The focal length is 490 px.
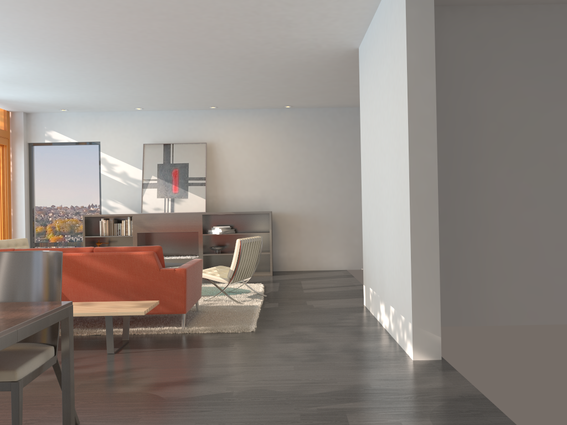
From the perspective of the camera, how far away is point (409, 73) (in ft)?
12.4

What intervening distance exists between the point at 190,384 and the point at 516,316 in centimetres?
327

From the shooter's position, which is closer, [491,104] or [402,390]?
[402,390]

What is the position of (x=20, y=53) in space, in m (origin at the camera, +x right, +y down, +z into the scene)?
(-3.22, -1.89, 6.00)

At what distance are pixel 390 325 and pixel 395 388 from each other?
4.56 ft

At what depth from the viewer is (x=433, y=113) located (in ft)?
12.4

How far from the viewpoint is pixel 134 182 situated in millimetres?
9489

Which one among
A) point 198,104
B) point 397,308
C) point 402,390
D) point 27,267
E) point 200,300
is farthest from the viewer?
point 198,104

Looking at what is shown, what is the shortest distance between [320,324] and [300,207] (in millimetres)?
4661

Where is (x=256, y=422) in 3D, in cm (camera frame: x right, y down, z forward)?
(-15, 118, 271)

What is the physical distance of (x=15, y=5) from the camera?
4.61 metres

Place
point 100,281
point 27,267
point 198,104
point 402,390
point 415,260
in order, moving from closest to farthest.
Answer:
1. point 27,267
2. point 402,390
3. point 415,260
4. point 100,281
5. point 198,104

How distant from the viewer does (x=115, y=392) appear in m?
3.20

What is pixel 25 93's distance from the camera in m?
7.97

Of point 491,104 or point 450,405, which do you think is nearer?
point 450,405

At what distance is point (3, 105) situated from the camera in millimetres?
8775

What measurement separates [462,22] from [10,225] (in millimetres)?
8485

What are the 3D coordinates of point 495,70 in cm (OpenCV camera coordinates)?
(208, -135, 482)

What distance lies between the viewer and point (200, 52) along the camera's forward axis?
6.09 metres

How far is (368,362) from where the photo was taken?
12.2 feet

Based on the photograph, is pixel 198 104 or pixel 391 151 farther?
pixel 198 104

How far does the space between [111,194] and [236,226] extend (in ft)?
8.24

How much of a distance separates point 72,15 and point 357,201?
6.08 meters
